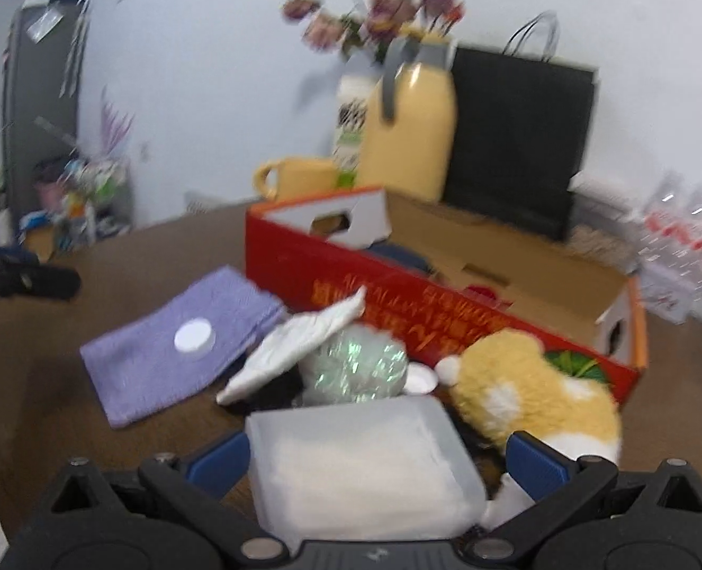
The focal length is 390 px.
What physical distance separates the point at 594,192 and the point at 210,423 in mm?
548

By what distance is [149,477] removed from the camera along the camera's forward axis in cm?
7.2

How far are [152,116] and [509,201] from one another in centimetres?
147.5

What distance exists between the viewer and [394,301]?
0.269m

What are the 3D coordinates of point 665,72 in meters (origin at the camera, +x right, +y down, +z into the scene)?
(0.525, -0.403, 0.445)

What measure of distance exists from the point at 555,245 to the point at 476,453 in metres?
0.287

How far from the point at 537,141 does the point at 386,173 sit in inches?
9.78

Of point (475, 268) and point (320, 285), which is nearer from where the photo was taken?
point (320, 285)

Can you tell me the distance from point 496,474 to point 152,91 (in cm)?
177.4

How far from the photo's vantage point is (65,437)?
176mm

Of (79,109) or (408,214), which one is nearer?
(408,214)

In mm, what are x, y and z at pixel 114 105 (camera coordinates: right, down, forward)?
(-1234, -979, 1630)

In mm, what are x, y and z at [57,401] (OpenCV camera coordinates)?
(-197, 68, 200)

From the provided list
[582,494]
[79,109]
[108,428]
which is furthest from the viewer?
[79,109]

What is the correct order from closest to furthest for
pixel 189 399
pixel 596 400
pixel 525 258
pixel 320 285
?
1. pixel 596 400
2. pixel 189 399
3. pixel 320 285
4. pixel 525 258

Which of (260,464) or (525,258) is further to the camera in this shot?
(525,258)

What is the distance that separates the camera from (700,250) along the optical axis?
1.496ft

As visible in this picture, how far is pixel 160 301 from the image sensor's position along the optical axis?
325 mm

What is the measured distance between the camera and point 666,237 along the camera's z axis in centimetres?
49.3

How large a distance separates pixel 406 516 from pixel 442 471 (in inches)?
0.94

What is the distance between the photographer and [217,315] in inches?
10.83

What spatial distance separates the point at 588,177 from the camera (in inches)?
23.58

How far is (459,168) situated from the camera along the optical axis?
25.32 inches
